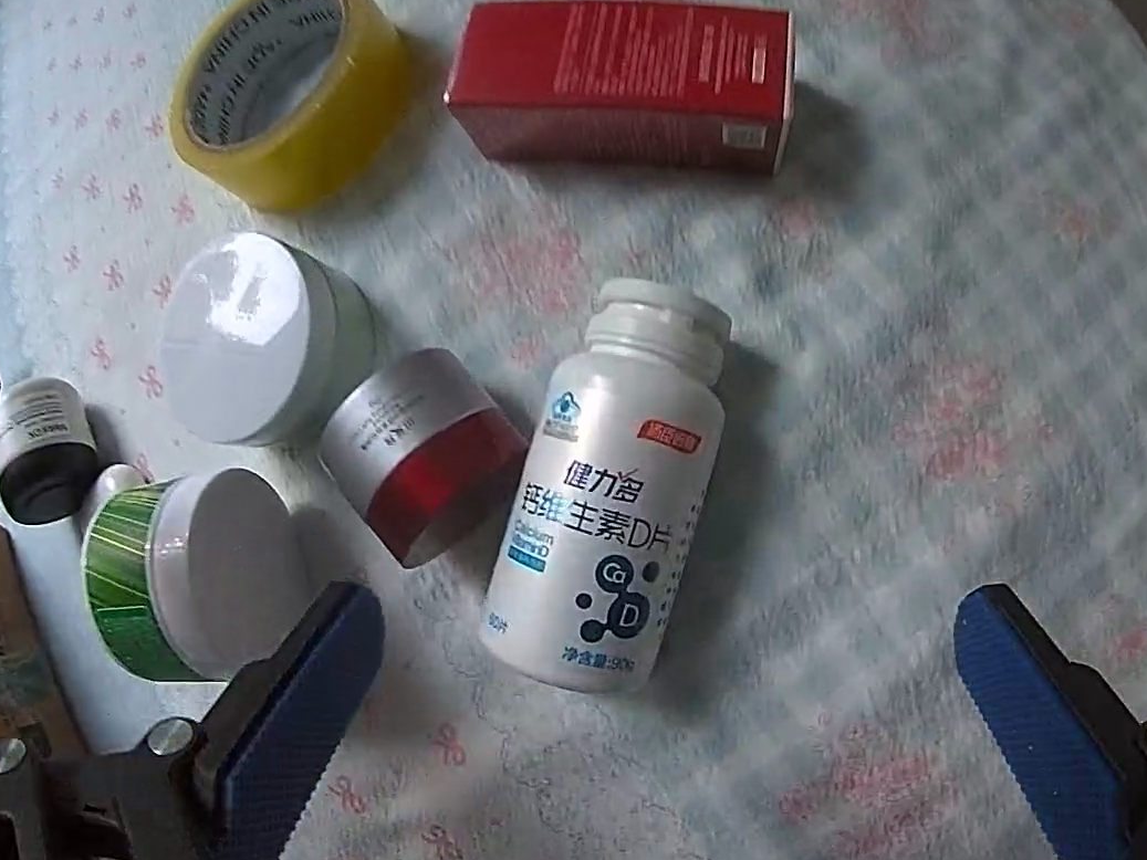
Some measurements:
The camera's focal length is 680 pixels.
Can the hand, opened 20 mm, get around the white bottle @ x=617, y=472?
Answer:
no
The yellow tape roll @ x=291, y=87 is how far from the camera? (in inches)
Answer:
9 in from the camera.
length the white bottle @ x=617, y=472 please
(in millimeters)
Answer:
It's 113 mm long.
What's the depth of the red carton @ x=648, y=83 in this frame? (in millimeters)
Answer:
Depth: 193 mm.
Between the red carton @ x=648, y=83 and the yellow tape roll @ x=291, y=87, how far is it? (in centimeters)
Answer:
They're about 17 cm apart.
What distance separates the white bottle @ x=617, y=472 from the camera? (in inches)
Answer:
It's roughly 7 in from the lens.
